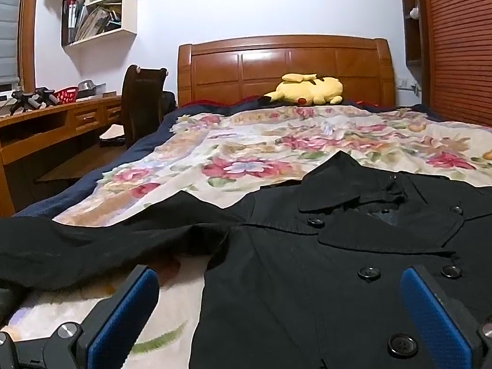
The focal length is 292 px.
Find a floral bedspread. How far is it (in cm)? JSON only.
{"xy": [286, 150], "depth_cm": 77.7}
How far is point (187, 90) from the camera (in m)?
1.575
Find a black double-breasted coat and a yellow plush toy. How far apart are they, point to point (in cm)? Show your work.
Black double-breasted coat: pixel (333, 277), depth ~ 25.7 cm
Yellow plush toy: pixel (310, 89), depth ~ 145.8 cm
Difference across the image ~ 61.3 cm
Depth difference = 145.8 - 25.7 = 120.1 cm
Straight-line distance = sqrt(difference across the image**2 + depth difference**2) = sqrt(61.3**2 + 120.1**2) = 134.8 cm
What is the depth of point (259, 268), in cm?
26.2
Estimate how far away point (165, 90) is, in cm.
161.9
